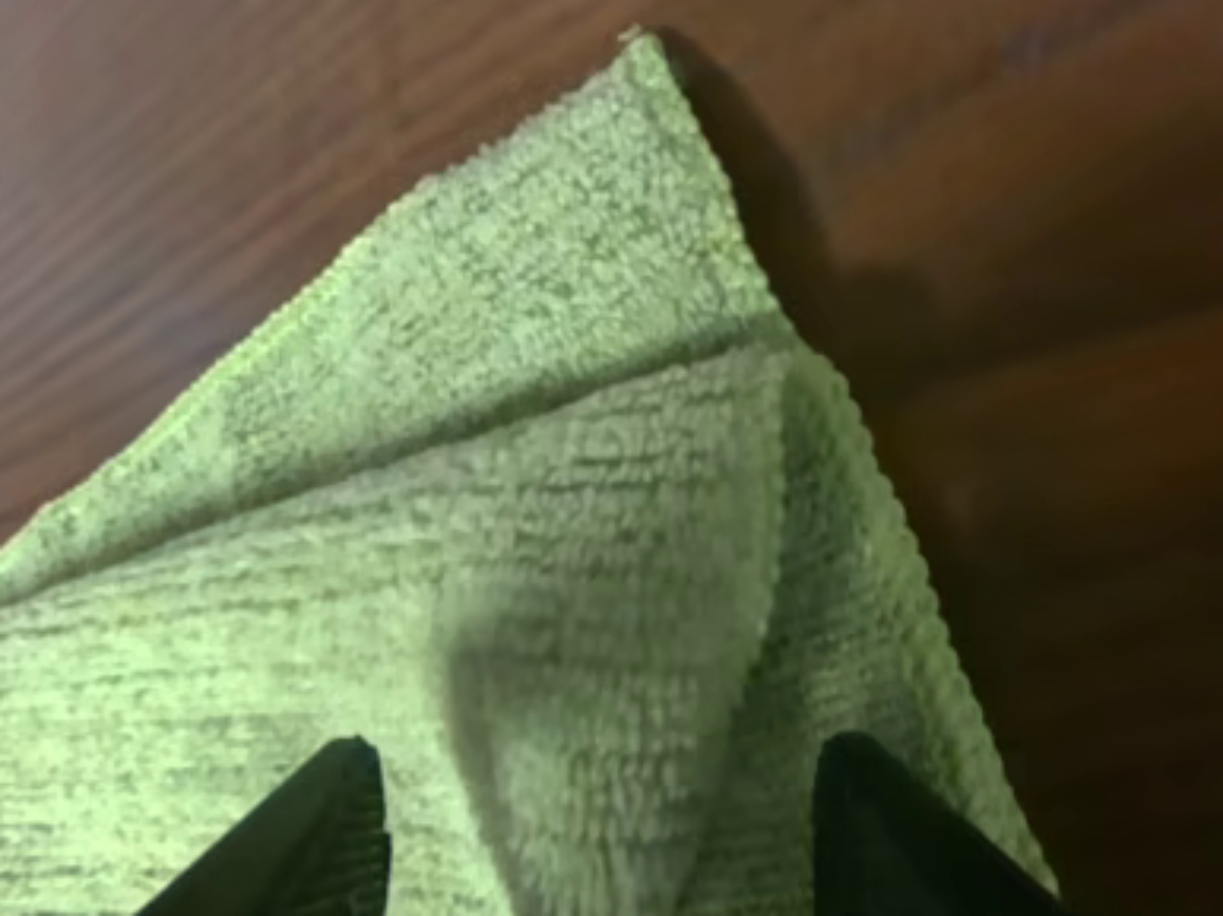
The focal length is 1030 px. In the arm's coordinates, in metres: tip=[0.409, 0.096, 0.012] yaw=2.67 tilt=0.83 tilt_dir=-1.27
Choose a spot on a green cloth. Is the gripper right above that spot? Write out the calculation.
Green cloth: pixel (502, 537)
Where the gripper would land: (589, 815)
Offset right in the image ~ -0.010 m
Offset up in the image ~ 0.026 m
Image right, in the arm's axes = (cos(yaw), sin(yaw)) = (cos(2.67), sin(2.67)) = (-0.891, 0.454)
Image up, in the arm's axes = (-sin(yaw), cos(yaw)) = (-0.454, -0.891)
Move = offset right * image right + offset up * image up = -0.010 * (-0.891, 0.454) + 0.026 * (-0.454, -0.891) = (-0.003, -0.028) m
Goal = tip + move = (0.409, 0.096) + (-0.003, -0.028) = (0.406, 0.068) m
Length of the move = sqrt((-0.003)**2 + (-0.028)**2) = 0.028 m
Lined up (within 0.02 m)? 0.028 >= 0.02, so no
